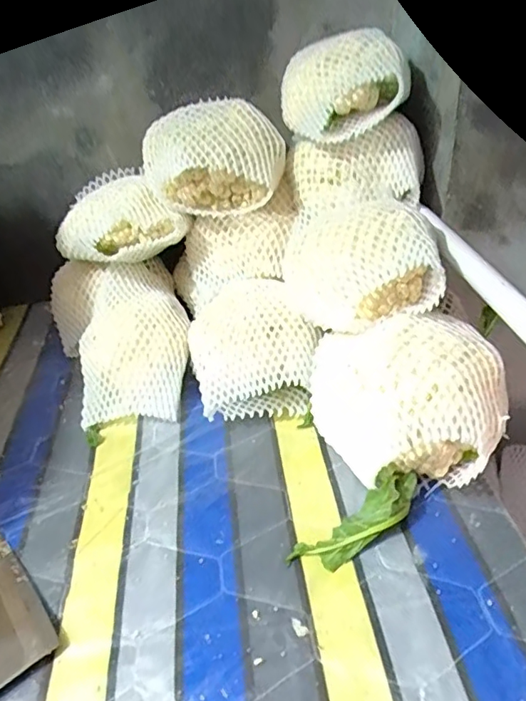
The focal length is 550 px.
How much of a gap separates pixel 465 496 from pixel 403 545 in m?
0.095

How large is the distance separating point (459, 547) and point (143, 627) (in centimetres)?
30.3

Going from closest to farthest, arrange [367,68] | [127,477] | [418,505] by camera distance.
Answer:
[418,505] → [127,477] → [367,68]

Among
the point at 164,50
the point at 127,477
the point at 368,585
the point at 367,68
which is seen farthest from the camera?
the point at 164,50

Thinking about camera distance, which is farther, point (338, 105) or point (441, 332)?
point (338, 105)

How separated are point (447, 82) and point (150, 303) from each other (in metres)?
0.464

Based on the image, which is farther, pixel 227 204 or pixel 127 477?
pixel 227 204

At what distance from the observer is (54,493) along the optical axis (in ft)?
2.051

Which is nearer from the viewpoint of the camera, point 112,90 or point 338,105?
point 338,105

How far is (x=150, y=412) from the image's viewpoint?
703mm

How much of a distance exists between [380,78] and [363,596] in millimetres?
581

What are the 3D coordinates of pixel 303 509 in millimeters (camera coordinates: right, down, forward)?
(44, 170, 588)

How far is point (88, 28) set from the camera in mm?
745

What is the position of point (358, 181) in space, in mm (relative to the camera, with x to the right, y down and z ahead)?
(125, -221, 719)

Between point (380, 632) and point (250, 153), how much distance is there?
562 millimetres

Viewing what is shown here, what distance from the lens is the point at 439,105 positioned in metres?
0.713

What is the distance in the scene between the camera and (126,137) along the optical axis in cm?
83.9

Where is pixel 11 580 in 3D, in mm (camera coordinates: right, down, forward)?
(-245, 224, 536)

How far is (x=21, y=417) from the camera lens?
73.2cm

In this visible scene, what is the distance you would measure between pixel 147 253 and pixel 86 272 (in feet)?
0.328

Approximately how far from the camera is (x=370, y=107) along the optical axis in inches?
28.31

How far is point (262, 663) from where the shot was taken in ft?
1.496

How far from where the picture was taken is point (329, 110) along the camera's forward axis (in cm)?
70.7
